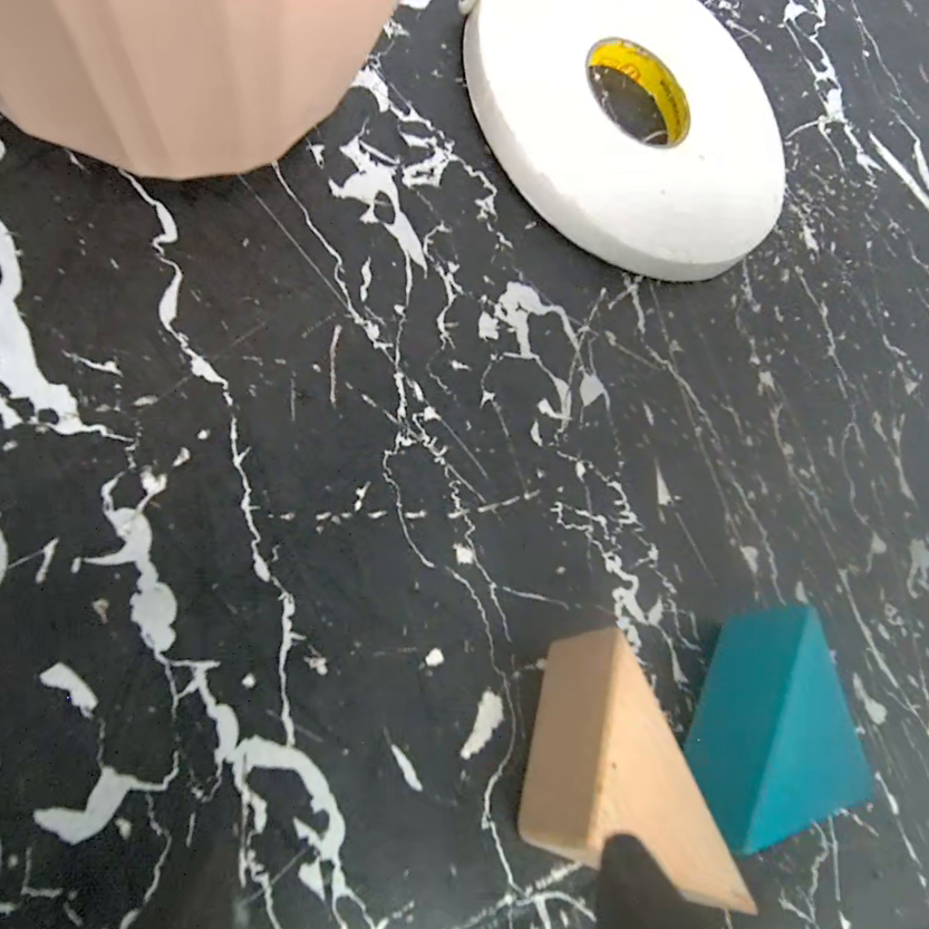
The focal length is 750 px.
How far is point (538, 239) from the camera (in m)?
0.222
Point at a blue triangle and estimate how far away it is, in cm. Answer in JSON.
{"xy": [781, 728], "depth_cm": 15.7}
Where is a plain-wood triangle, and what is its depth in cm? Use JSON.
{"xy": [616, 761], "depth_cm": 14.5}
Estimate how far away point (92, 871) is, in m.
0.133
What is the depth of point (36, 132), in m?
0.165
